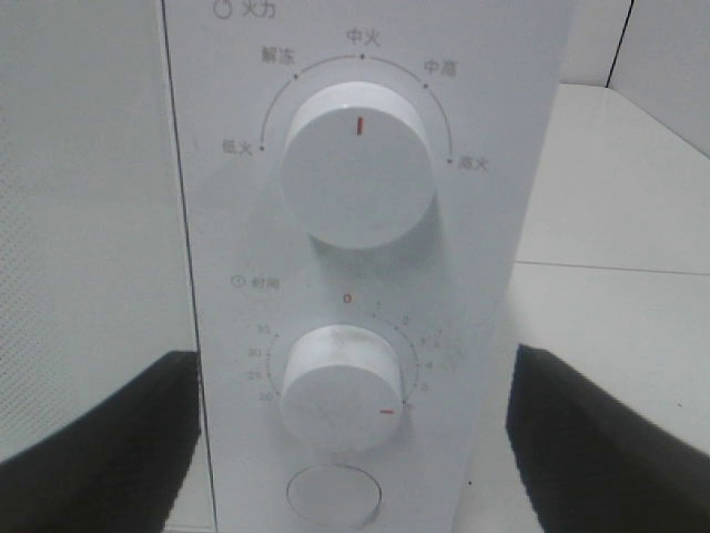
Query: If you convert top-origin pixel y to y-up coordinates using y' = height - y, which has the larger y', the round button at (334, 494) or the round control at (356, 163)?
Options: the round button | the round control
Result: the round control
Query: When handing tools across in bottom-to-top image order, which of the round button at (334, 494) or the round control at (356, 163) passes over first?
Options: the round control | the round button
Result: the round button
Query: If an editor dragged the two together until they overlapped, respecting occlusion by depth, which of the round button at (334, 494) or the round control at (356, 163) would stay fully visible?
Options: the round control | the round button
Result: the round control
